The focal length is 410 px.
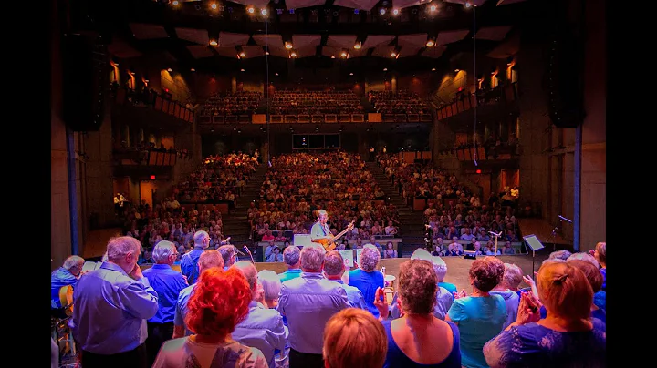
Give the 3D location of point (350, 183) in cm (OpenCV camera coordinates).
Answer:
(99, -2, 1827)

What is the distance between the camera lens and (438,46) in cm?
1958

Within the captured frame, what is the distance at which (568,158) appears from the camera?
1320 cm

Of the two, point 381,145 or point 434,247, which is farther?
point 381,145

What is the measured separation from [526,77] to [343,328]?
17.0m

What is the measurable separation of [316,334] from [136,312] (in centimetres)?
117

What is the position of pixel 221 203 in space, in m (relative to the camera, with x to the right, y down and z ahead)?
(-4.14, 0.76, 15.95)

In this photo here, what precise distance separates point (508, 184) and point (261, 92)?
59.8ft

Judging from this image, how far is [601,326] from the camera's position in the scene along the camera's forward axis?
189 cm

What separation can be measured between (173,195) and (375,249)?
1446 cm

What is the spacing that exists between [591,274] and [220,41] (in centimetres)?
1750

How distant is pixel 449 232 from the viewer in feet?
39.9

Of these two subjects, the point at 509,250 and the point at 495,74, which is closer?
the point at 509,250

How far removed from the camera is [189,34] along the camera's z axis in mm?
16188

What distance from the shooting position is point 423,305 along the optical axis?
2.00 meters

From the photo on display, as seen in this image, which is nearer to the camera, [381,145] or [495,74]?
[495,74]

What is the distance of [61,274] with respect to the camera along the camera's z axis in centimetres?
412

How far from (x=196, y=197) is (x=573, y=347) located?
15748mm

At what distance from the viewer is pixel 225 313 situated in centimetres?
178

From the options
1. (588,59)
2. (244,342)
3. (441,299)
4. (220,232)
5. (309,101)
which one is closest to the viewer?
(244,342)

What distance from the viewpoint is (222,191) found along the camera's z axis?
1722cm

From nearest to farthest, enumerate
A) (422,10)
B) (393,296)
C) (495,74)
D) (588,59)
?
(393,296)
(588,59)
(422,10)
(495,74)

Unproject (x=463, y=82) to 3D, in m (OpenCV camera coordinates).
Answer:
(7.43, -5.61, 22.80)
